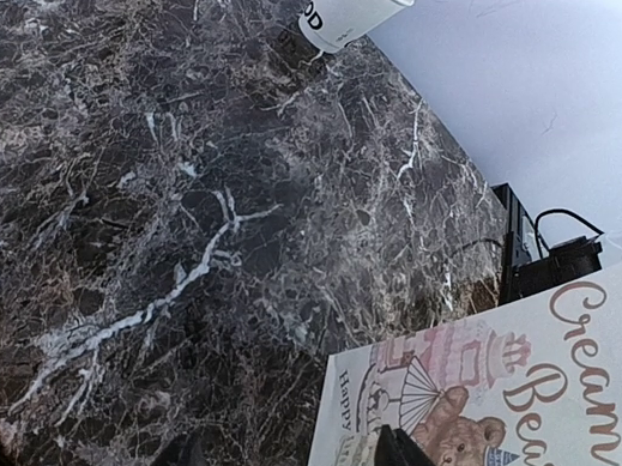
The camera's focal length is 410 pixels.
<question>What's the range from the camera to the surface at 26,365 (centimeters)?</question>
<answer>approx. 16.4cm</answer>
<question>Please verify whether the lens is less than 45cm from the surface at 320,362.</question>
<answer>yes</answer>
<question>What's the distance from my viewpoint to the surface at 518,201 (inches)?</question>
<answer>approx. 27.2in</answer>
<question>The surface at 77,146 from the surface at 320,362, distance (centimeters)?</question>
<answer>approx. 22.0cm</answer>
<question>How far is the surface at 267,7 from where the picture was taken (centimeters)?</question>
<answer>approx. 40.4cm</answer>
